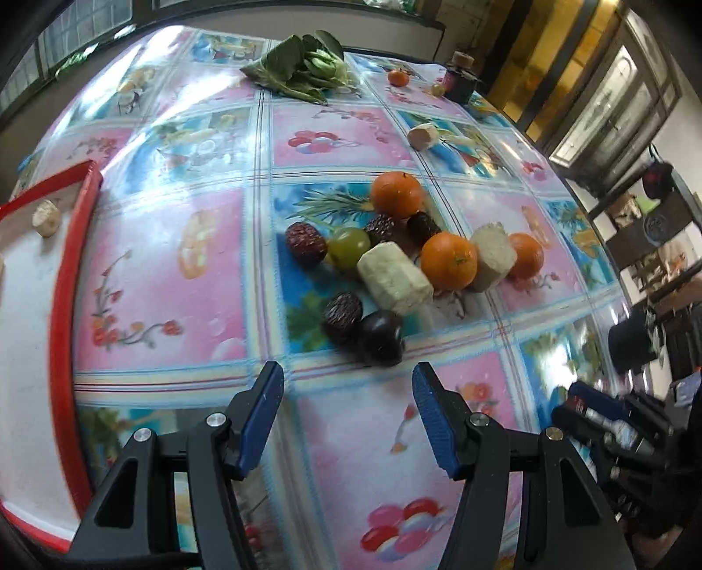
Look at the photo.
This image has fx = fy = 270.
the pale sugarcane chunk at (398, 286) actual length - 3.9 centimetres
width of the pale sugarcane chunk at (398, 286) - 2.8 centimetres
